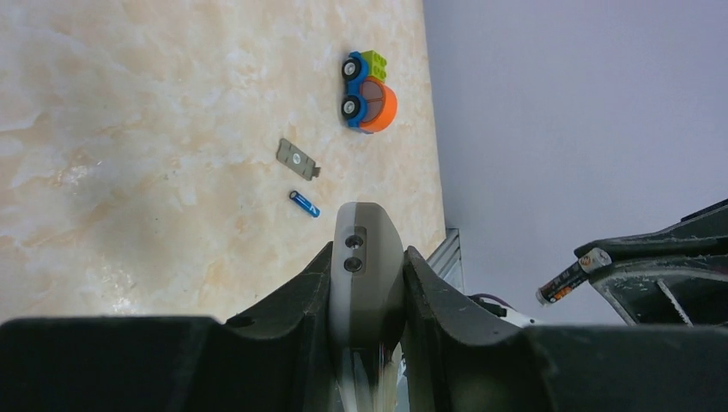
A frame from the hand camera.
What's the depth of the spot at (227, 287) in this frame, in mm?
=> 318 millimeters.
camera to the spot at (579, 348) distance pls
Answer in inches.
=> 1.3 inches.
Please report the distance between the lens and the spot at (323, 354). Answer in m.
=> 0.087 meters.
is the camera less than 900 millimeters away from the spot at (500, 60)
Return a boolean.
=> True
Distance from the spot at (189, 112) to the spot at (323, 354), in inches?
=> 10.2 inches.
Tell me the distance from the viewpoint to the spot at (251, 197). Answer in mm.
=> 339 millimeters.
